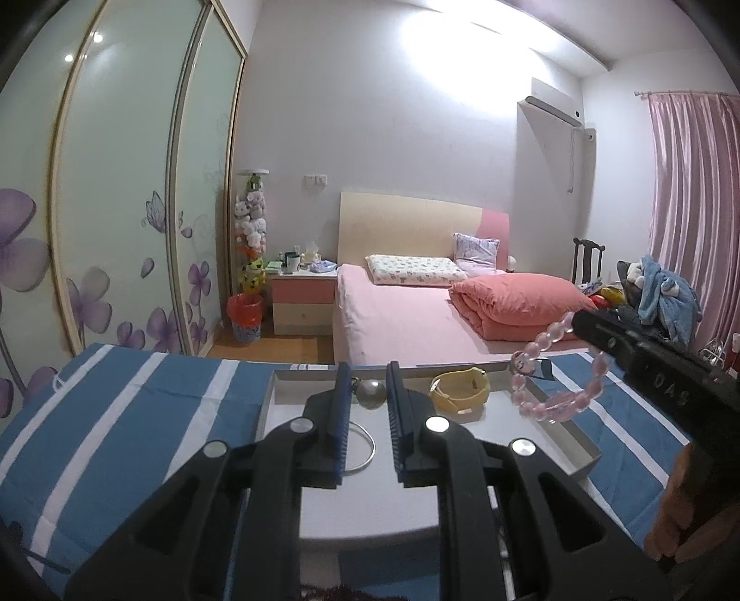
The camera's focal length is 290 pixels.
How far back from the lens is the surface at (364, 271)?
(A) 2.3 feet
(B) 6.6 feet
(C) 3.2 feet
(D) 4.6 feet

B

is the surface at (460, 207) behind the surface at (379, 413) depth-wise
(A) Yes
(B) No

A

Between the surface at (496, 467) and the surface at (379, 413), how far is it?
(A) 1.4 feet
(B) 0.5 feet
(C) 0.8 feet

C

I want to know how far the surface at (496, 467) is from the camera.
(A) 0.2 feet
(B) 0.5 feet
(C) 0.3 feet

A

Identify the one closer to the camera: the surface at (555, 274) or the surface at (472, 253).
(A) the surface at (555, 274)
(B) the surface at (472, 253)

B

